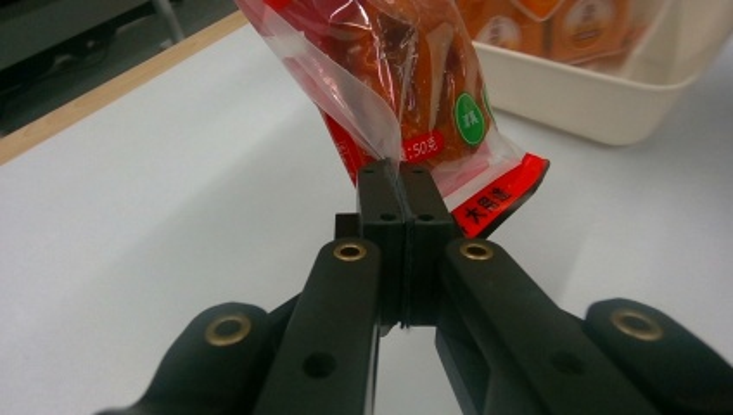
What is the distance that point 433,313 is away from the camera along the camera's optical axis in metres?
0.09

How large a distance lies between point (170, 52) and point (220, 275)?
0.31 metres

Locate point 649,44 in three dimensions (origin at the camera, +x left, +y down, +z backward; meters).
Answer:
(-0.212, -0.123, -0.279)

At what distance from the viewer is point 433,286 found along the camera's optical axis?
87 millimetres

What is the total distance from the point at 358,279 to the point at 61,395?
0.611ft

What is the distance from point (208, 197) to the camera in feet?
0.80

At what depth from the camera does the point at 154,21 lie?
192.8 cm

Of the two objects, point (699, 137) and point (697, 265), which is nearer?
point (697, 265)

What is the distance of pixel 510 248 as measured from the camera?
20.6cm

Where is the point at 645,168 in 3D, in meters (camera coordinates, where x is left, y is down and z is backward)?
(-0.178, -0.025, -0.238)

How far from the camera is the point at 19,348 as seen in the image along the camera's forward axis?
7.31 inches

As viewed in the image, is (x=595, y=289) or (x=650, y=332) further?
(x=595, y=289)

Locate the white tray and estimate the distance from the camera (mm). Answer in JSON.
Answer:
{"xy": [597, 104], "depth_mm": 225}

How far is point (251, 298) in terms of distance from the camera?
196 mm

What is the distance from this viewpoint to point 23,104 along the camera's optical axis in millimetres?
1526

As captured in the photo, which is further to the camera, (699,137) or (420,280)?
(699,137)

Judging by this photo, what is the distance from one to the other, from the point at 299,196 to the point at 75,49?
2.04 meters

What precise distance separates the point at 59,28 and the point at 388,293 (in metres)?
1.77
